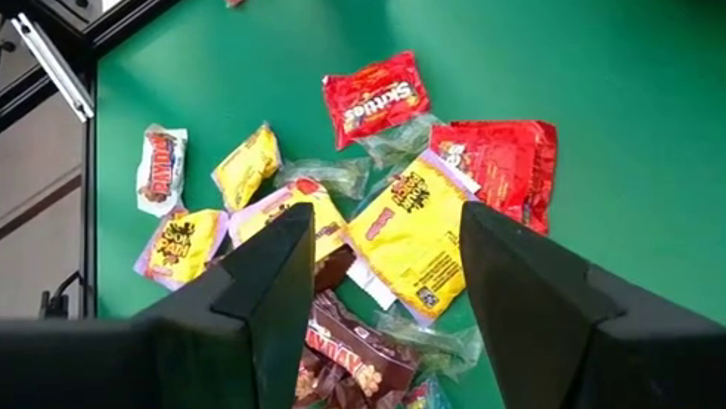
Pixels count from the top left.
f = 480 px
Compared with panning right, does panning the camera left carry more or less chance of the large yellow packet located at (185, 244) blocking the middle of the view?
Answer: more
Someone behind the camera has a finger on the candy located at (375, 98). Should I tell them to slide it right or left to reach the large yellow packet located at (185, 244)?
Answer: left
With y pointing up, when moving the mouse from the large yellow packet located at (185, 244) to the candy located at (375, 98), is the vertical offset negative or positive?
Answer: positive
